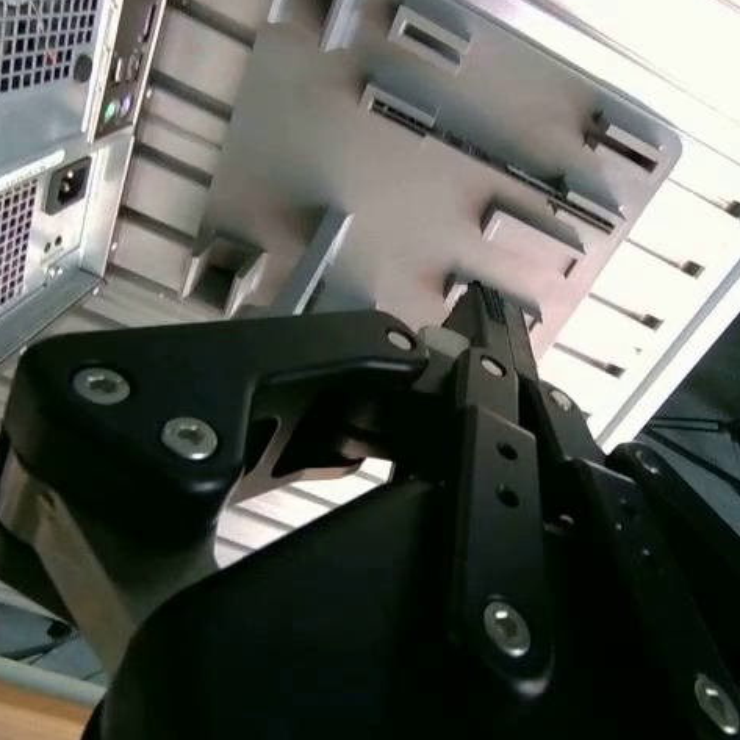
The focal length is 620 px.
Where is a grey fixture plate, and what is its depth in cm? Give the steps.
Pixel: (308, 149)
Edge pixels: (234, 116), (627, 231)
Apparent span = √((627 - 234)² + (231 - 116)²) = 409 px
Real span ≈ 21.2 cm
Depth = focal length × real span / apparent span = 620 × 21.2 / 409 = 32.1 cm
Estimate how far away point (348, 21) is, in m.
0.281
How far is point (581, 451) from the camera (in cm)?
11.4
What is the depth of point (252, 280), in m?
0.352
